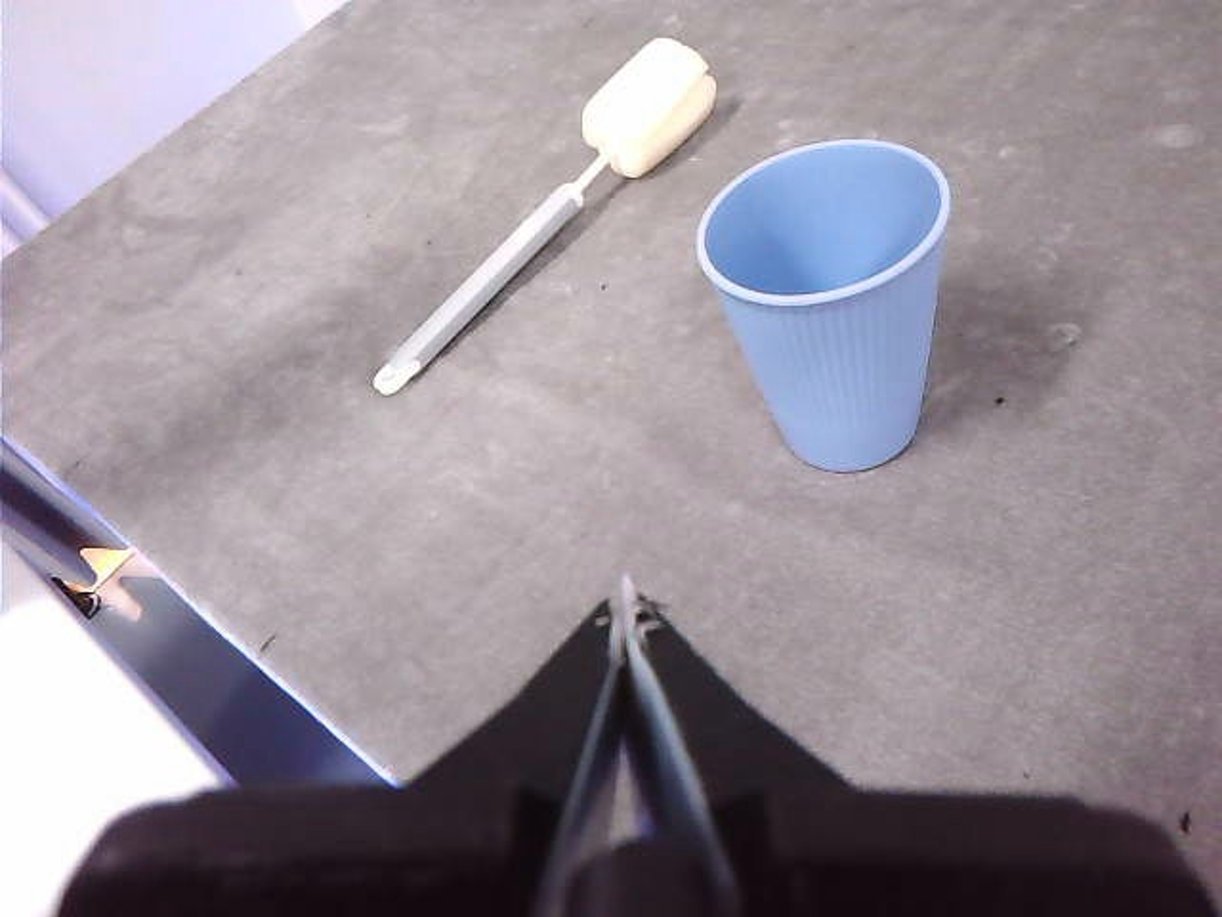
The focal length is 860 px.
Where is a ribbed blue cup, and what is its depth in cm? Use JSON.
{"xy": [821, 243], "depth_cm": 33.6}
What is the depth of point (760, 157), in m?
0.499
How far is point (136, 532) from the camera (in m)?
0.454
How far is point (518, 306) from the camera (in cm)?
48.0
